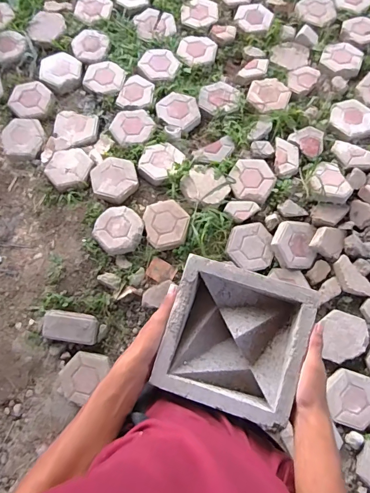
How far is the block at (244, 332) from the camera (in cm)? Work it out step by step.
Opposite edges: (257, 273), (216, 409)
Physical size ≈ 21.2 cm
Size in the image = sqrt((257 - 216)^2 + (409 - 273)^2) = 142 px
Focal length ≈ 370 px
Depth = focal length * physical size / size in the image = 370 * 21.2 / 142 = 55.2 cm
